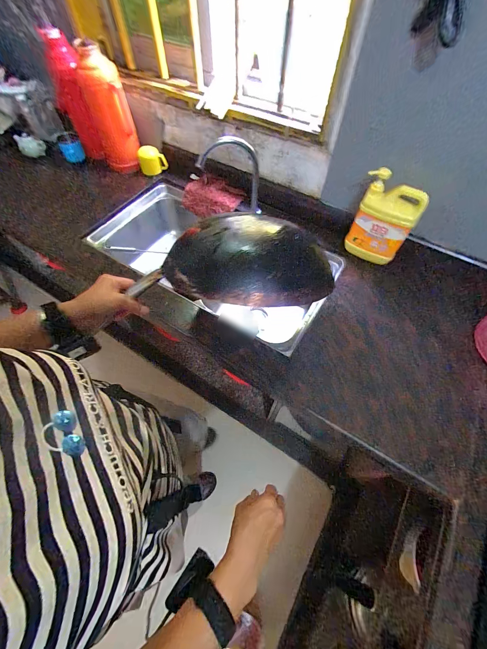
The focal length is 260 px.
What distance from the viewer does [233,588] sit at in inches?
13.25

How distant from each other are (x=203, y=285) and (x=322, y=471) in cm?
107.6

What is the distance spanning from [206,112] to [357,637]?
66.70 inches

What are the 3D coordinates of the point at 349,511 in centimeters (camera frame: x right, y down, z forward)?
(41.7, 73.6, 104.2)

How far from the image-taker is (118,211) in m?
0.940

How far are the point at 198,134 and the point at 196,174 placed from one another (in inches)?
5.41

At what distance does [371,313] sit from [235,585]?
63.2 cm

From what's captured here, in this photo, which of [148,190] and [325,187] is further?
[148,190]

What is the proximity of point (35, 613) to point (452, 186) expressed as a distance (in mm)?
1033

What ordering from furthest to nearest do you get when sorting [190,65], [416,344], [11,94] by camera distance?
[11,94], [190,65], [416,344]

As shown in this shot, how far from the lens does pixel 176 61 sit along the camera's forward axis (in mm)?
822

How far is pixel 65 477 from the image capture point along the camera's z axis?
0.206 m

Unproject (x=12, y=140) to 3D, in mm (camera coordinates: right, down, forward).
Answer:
(-906, -722, 1037)

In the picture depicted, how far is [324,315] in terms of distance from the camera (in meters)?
0.731

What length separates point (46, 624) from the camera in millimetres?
151

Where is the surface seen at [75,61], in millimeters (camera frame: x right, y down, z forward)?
(-515, -807, 810)

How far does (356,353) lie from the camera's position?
0.668m

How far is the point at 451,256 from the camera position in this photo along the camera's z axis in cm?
75.0

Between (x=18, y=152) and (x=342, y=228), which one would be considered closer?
(x=342, y=228)

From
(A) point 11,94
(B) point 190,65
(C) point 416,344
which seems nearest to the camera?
(C) point 416,344

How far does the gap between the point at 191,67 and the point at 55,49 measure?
43.5 centimetres

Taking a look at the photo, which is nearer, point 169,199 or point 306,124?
point 306,124

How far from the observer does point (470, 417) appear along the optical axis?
1.974ft
